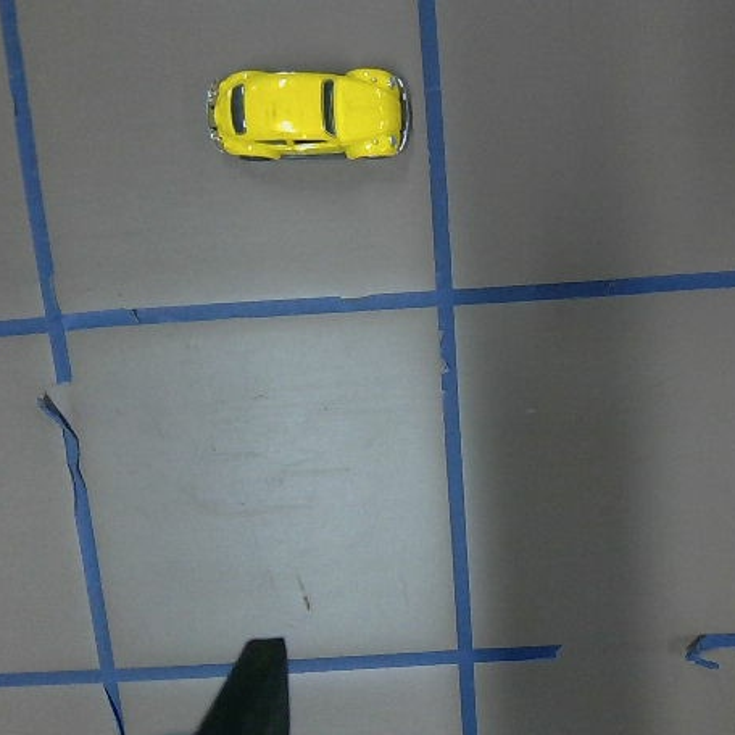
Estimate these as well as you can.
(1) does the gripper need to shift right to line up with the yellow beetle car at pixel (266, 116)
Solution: No
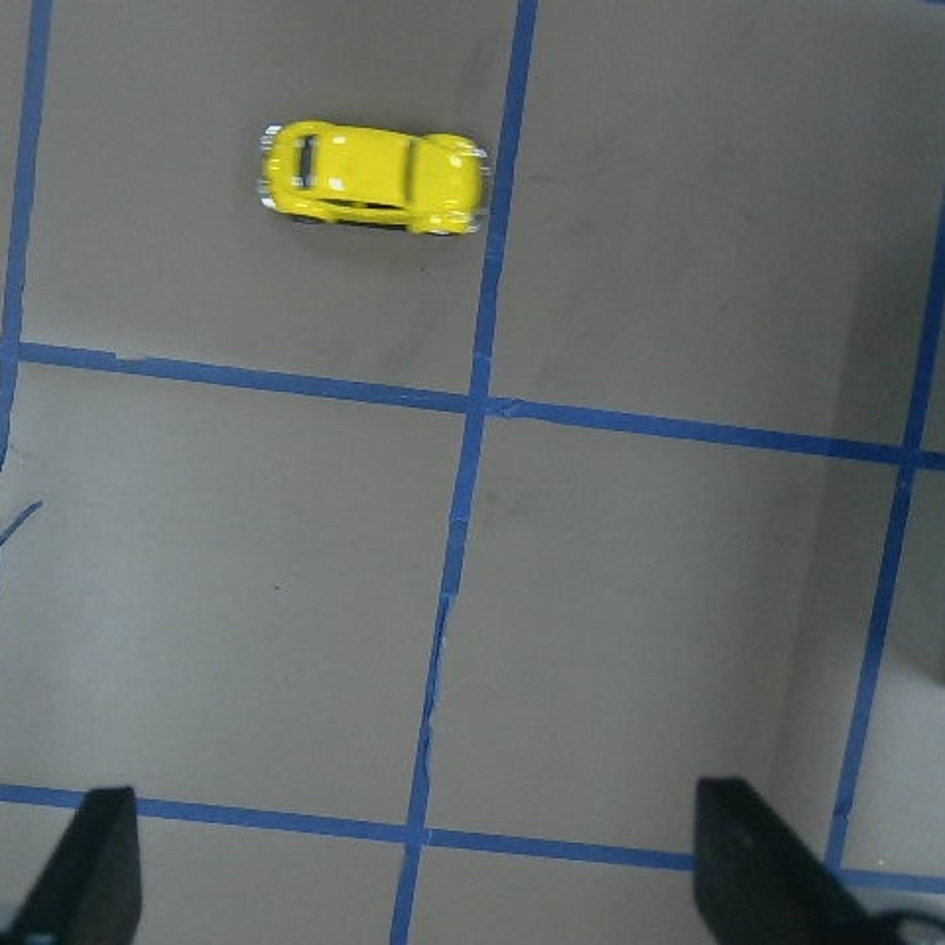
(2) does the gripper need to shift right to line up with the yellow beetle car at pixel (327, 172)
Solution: No
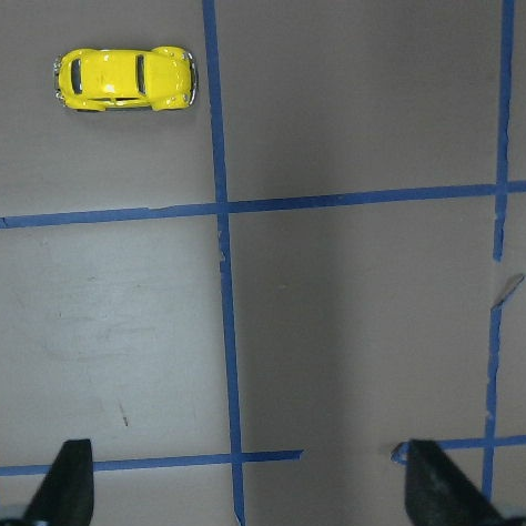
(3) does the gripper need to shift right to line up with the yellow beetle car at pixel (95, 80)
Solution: No
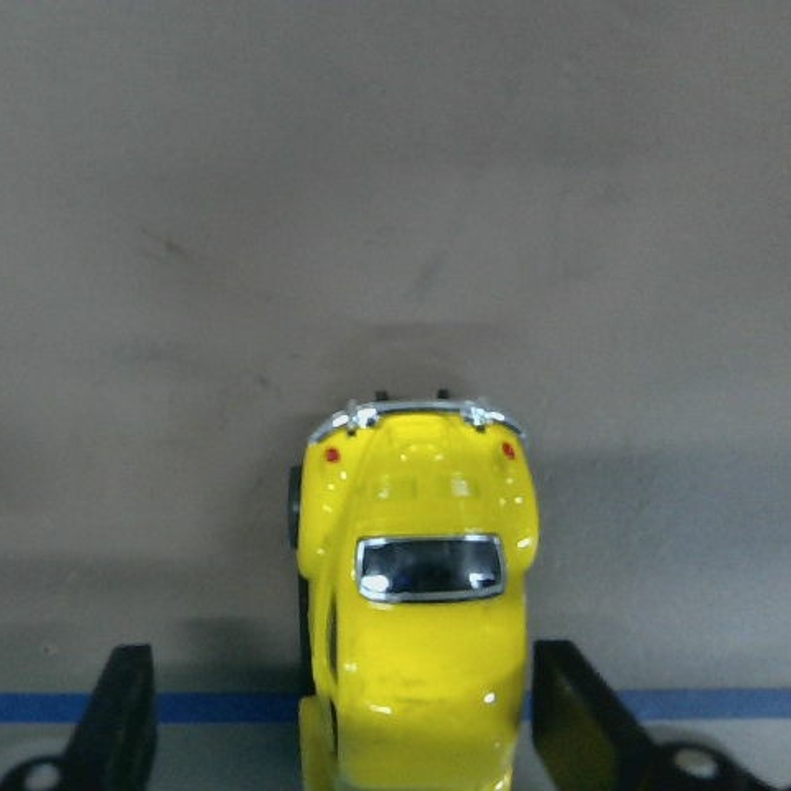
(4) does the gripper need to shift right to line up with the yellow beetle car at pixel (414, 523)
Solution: Yes
